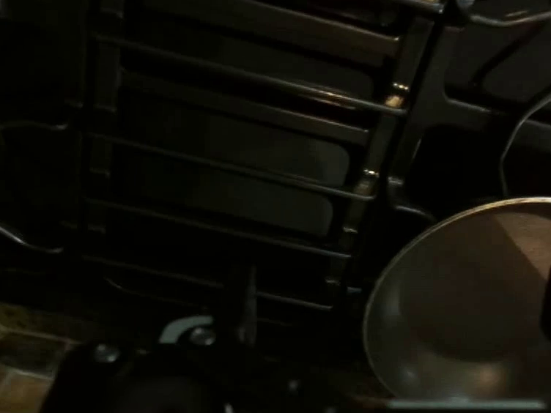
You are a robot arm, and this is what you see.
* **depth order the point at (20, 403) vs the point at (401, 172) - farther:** The point at (20, 403).
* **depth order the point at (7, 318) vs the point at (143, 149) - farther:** The point at (7, 318).
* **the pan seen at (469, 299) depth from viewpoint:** 411 mm.
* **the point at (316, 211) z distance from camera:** 421 mm.
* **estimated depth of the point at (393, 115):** 374 mm.
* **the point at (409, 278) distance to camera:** 398 mm.
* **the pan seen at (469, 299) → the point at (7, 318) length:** 429 mm.
